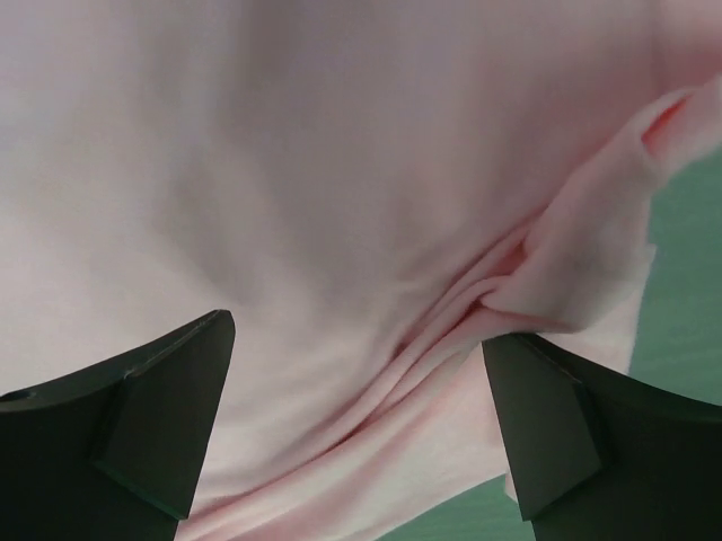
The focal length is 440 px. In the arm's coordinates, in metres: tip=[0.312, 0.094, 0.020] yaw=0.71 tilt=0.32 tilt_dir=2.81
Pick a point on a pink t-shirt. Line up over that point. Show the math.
Pink t-shirt: pixel (402, 183)
Where the gripper would land: (358, 308)
Error right in the image ≈ 0.013 m
Error up in the image ≈ 0.048 m
Image right, in the arm's axes = (cos(yaw), sin(yaw)) = (cos(0.71), sin(0.71)) = (0.758, 0.652)
Image up, in the arm's axes = (-sin(yaw), cos(yaw)) = (-0.652, 0.758)
Move = error right · image right + error up · image up = 0.013 · (0.758, 0.652) + 0.048 · (-0.652, 0.758) = (-0.021, 0.045) m
Target = tip + move = (0.312, 0.094) + (-0.021, 0.045) = (0.291, 0.139) m
Length of the move = √((-0.021)² + 0.045²) = 0.050 m
Lined up to begin with (within 0.02 m)? 0.050 ≥ 0.02, so no
